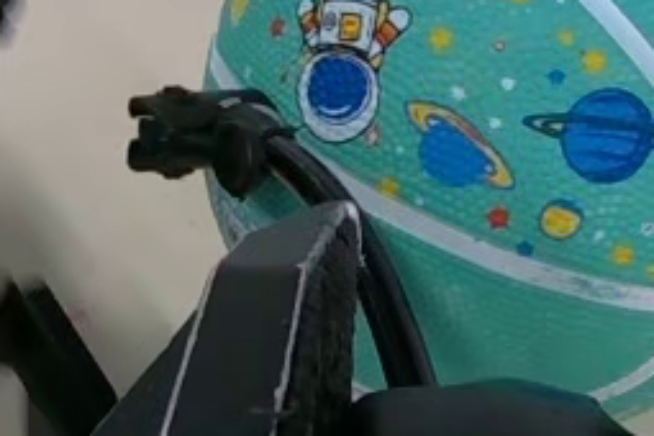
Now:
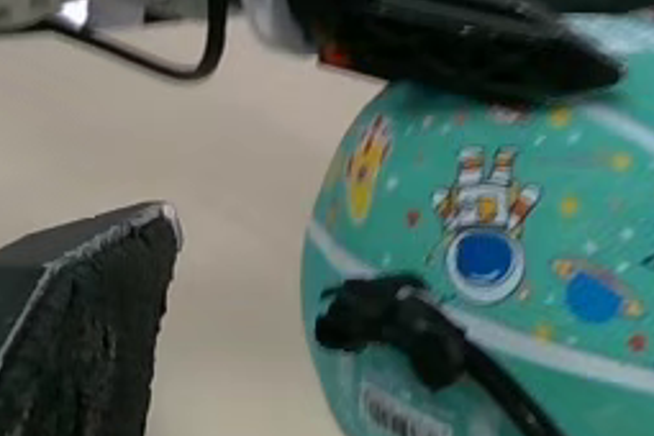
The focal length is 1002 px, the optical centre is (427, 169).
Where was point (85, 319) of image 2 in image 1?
on the gripper
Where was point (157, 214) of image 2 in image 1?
on the gripper
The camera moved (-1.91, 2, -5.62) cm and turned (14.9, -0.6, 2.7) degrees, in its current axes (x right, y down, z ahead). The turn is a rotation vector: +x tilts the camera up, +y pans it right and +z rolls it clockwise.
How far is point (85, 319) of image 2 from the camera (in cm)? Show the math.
Same point in image 1: it moves with the camera, so can't triangulate
Depth ≈ 7.8 cm
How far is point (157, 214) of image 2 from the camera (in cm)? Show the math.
Same point in image 1: it moves with the camera, so can't triangulate
Depth ≈ 9.8 cm
